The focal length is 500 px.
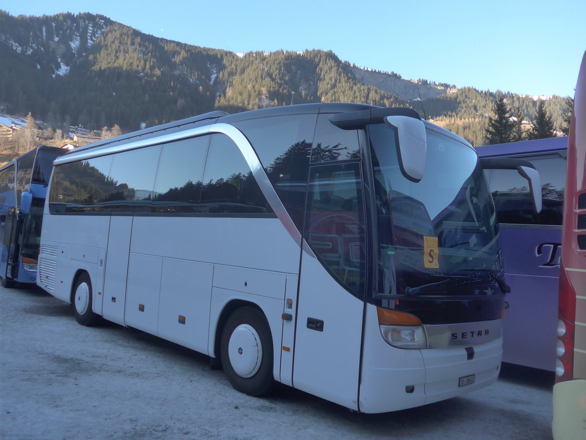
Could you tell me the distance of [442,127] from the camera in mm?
5238

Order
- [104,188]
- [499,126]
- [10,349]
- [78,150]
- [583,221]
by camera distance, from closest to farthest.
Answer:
[583,221]
[10,349]
[104,188]
[78,150]
[499,126]

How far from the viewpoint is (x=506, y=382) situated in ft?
21.9

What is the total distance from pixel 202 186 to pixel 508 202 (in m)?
4.07

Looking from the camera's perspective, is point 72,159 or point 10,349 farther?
point 72,159

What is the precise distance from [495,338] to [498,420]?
32.7 inches

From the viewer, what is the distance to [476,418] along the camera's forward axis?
5.05 m

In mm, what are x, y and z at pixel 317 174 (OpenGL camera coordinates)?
(233, 436, -4793)

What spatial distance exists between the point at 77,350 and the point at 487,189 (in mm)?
5872

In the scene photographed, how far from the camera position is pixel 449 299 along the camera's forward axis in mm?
4391

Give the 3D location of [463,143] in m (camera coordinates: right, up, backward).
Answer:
(1.87, 0.84, -5.45)

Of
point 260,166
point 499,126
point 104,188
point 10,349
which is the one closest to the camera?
point 260,166

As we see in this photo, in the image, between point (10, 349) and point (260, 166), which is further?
point (10, 349)

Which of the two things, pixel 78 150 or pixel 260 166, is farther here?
pixel 78 150

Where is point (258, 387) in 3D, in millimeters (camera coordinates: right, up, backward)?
(-363, -1740, -5164)

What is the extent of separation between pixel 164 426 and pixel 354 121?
3.16m

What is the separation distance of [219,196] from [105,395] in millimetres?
2484

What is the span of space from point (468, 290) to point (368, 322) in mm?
1098

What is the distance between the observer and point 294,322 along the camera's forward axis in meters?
4.73

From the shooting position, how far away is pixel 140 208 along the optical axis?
7.71 m

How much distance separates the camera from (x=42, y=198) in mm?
13633

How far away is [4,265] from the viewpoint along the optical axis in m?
14.2

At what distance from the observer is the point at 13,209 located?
13898mm
